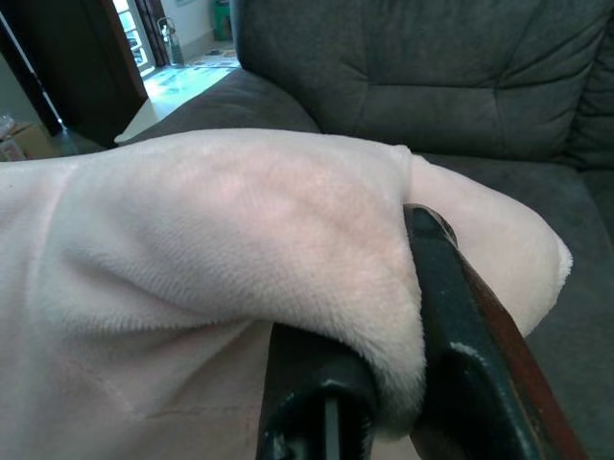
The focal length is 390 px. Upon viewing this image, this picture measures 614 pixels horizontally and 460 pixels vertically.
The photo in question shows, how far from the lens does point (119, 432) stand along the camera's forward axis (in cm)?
8.9

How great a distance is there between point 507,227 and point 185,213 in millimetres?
84

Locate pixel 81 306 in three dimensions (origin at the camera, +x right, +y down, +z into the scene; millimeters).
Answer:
(-43, 17, 74)

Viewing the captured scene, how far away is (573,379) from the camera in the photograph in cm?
41.2

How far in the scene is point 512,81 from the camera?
692mm

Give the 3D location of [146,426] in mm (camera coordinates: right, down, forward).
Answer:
(-36, 48, 88)

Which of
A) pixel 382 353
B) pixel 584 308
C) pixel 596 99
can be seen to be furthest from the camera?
pixel 596 99

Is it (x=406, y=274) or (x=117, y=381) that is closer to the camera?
(x=406, y=274)

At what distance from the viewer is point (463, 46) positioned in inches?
26.90

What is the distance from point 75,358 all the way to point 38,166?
0.053 metres

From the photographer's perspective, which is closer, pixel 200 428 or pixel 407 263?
pixel 407 263

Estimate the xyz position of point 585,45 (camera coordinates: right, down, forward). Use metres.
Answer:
(0.472, -0.292, 0.652)

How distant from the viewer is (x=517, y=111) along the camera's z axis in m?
0.704

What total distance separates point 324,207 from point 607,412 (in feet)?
1.634

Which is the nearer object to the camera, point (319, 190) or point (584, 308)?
point (319, 190)

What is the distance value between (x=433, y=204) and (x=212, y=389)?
2.84 inches

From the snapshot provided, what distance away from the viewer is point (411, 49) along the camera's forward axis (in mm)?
706

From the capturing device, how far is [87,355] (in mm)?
80

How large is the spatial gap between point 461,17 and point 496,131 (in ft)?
0.689

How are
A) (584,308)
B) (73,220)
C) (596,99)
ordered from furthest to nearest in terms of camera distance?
(596,99)
(584,308)
(73,220)

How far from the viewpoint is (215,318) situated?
0.065m

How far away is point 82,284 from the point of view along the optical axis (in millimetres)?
75

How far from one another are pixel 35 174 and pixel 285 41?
0.752 m
